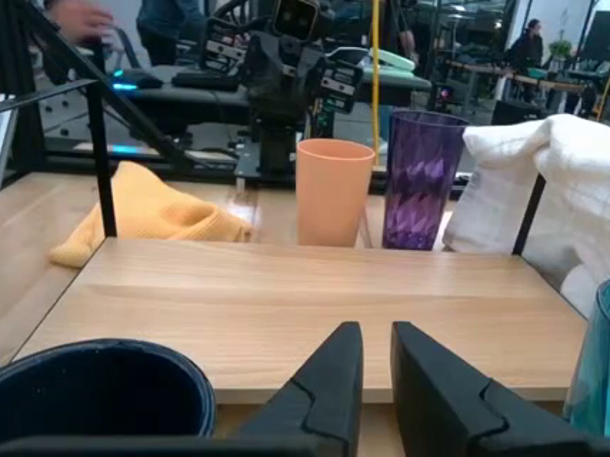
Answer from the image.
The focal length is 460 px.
Does dragging the purple tumbler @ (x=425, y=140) rightward take it away from the middle of the image?
1: yes 2: no
Answer: 1
Which side of the frame, left or right, holds the purple tumbler?
1: right 2: left
Answer: 1
